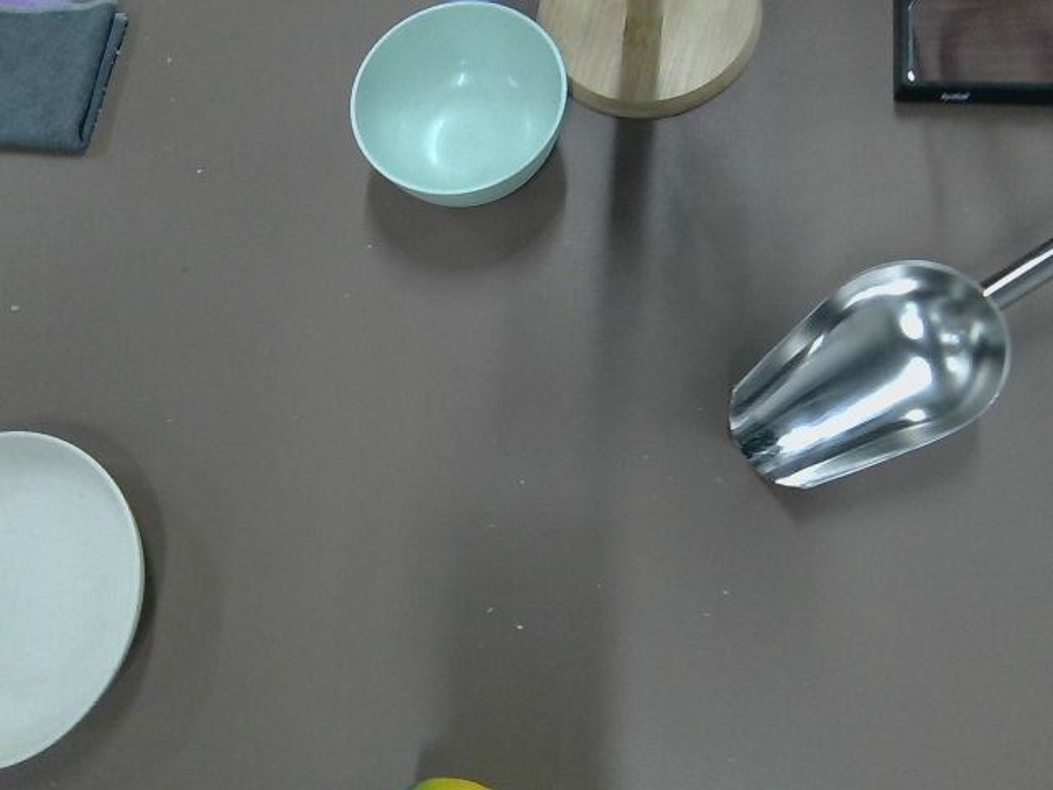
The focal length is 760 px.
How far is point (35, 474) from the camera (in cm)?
49.4
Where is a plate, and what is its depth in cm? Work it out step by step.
Position in the image: (71, 550)
Endpoints: (72, 446), (72, 728)
Apparent size = 728 - 446 = 282 px
True size ≈ 16.7 cm
Depth = focal length × true size / apparent size = 760 × 16.7 / 282 = 45.0 cm
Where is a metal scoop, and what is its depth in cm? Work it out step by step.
Position in the image: (897, 361)
Endpoints: (865, 272), (933, 441)
Apparent size = √((933 - 865)² + (441 - 272)²) = 182 px
True size ≈ 9.8 cm
Depth = focal length × true size / apparent size = 760 × 9.8 / 182 = 40.9 cm
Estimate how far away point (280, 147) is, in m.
0.538
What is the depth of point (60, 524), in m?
0.488
